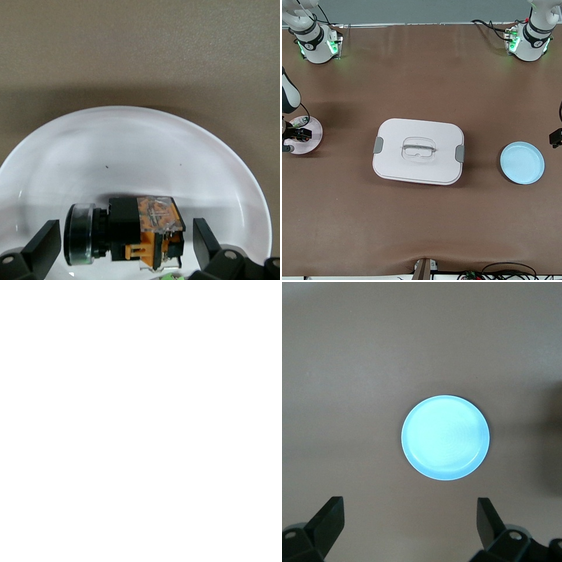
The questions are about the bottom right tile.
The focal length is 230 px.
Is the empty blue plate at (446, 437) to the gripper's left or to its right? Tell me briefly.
Right.
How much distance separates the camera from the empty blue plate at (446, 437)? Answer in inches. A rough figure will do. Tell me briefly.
About 19in from the camera.
